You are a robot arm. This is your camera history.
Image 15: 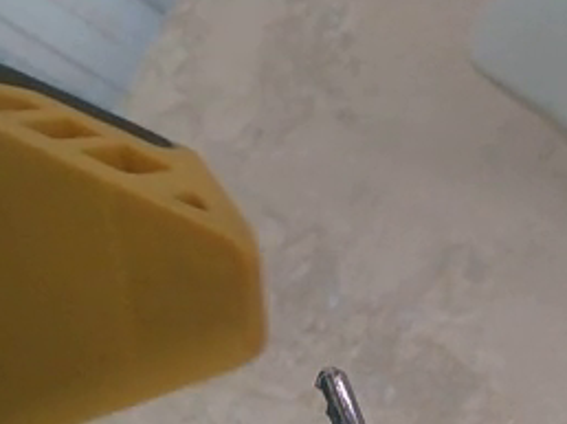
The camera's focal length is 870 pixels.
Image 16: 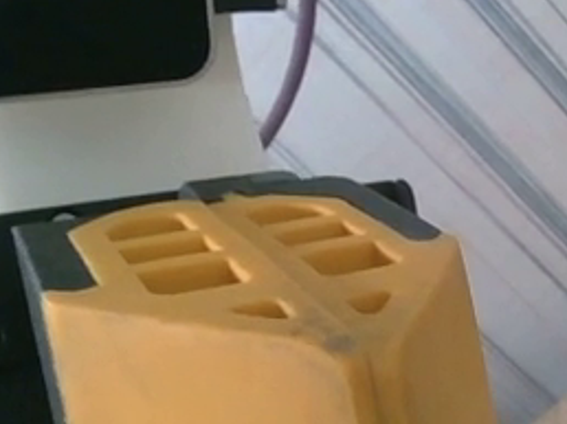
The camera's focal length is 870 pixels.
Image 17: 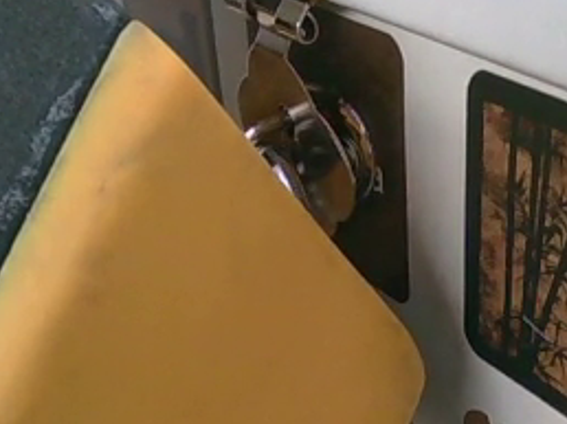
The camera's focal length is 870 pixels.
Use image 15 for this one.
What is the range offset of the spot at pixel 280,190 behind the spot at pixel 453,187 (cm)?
10.2
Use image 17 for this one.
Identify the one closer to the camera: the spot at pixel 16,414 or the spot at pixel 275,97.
spot at pixel 16,414
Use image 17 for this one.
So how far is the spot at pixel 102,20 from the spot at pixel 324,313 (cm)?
2.8
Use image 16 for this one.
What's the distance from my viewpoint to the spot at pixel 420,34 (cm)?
63.7
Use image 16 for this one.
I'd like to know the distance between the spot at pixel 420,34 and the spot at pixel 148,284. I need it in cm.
56.3
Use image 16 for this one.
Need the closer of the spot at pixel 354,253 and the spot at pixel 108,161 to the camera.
spot at pixel 354,253
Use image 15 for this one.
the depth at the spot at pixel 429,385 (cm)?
33.5
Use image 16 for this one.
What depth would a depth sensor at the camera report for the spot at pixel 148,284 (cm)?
10.4
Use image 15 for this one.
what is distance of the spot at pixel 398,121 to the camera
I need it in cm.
42.2
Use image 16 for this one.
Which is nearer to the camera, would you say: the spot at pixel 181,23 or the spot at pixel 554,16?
spot at pixel 181,23
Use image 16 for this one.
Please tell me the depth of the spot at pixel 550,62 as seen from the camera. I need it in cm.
63.5
